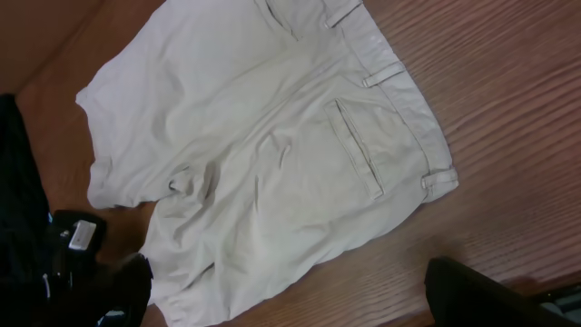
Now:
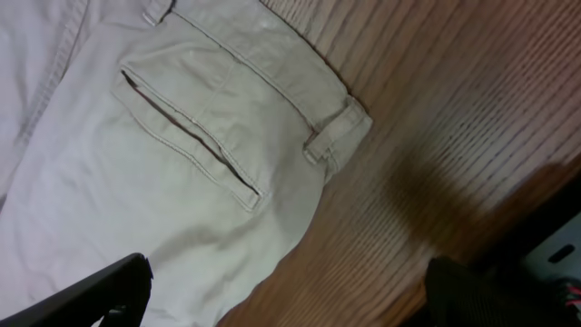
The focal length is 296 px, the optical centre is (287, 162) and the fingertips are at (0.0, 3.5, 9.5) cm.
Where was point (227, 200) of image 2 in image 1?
[361, 189]
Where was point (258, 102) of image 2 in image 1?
[405, 146]
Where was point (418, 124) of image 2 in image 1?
[463, 215]
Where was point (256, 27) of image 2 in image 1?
[419, 111]
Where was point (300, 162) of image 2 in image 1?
[416, 183]
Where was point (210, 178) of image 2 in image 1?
[357, 173]
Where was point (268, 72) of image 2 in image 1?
[418, 134]
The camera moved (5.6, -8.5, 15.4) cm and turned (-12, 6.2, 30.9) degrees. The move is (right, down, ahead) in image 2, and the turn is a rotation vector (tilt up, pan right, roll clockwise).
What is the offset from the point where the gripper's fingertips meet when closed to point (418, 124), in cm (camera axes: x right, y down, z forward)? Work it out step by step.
In image 1: (463, 215)
Lens distortion: small
Without the rotation = (463, 215) rotated by (12, -6.2, -30.9) degrees = (412, 69)
Parallax in y = 69 - 124 = -55 px
Pixels from centre = 69 - 162 = -93 px
Depth = (focal length * move down - pixels from centre * move ahead) / parallax = (296 * (-8.5) - (-93) * 15.4) / (-55) = (-2516 - (-1432.2)) / (-55) = -1083.8 / (-55) = 19.7 cm
Right of the camera = (x - centre x) * depth / focal length = (418 - 287) * 19.7 / 296 = 8.7 cm
Down from the camera = (y - centre y) * depth / focal length = (124 - 162) * 19.7 / 296 = -2.5 cm
Offset = (right, down, depth) - fingertips = (8.7, -2.5, 19.7) - (0.0, 3.5, 9.5) = (8.7, -6.0, 10.2) cm
Between the fingers? no
